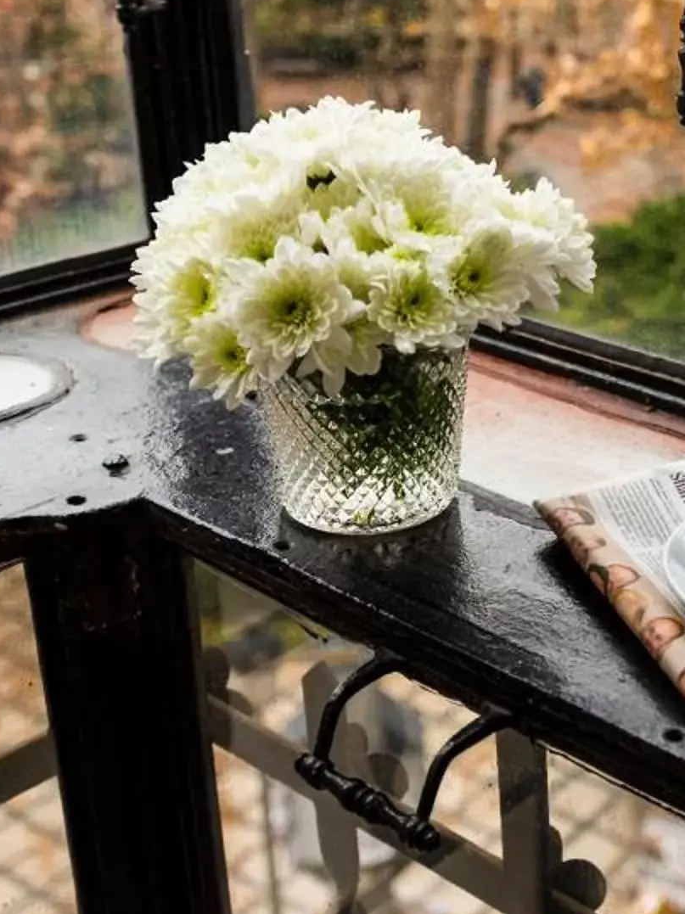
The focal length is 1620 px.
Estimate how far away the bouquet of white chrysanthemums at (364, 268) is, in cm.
97.3
